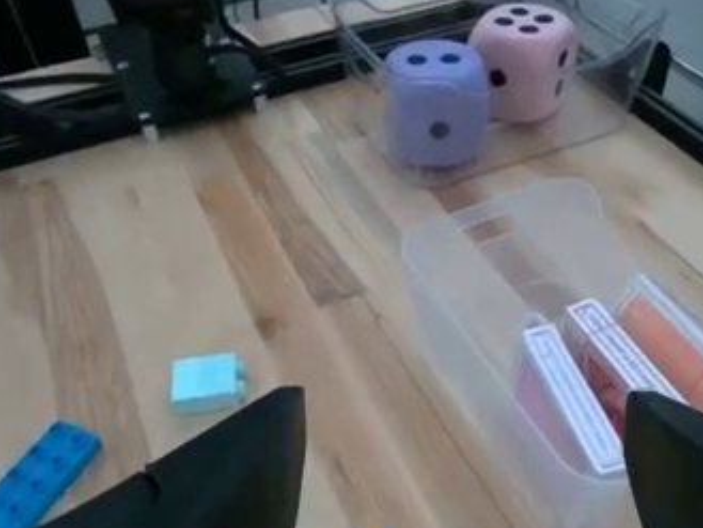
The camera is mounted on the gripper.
Looking at the image, does the light teal block sit to the right of the end effector? Answer yes or no. No.
how far is the light teal block in front of gripper along the direction its pointing Roughly 28.2 cm.
